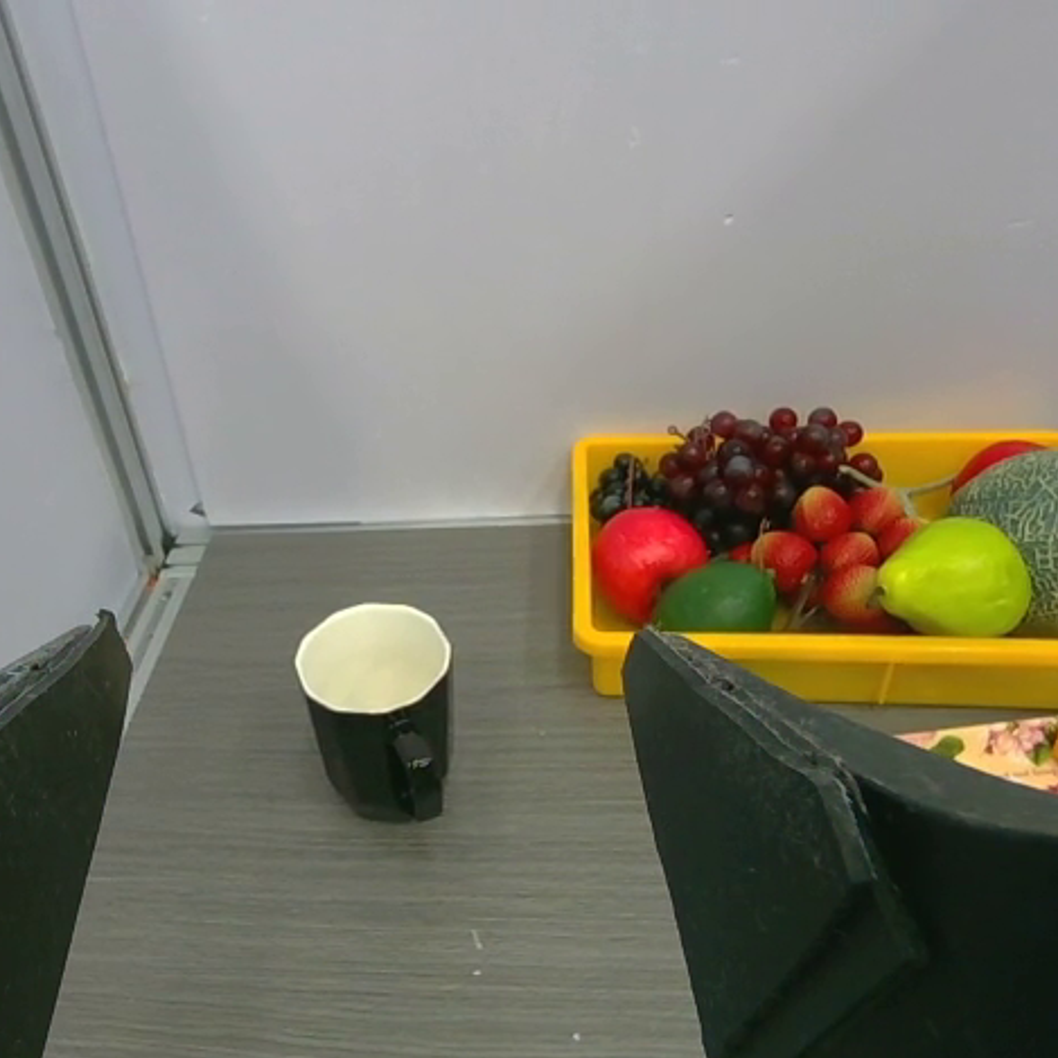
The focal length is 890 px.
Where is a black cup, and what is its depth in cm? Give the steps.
Pixel: (377, 664)
Edges: (373, 603), (373, 817)
Size in pixels = 817 - 603 = 214 px
Real size ≈ 12.2 cm
Depth = focal length * real size / size in pixels = 890 * 12.2 / 214 = 50.7 cm
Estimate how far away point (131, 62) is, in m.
0.59
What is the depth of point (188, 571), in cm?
75.0
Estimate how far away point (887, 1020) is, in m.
0.08
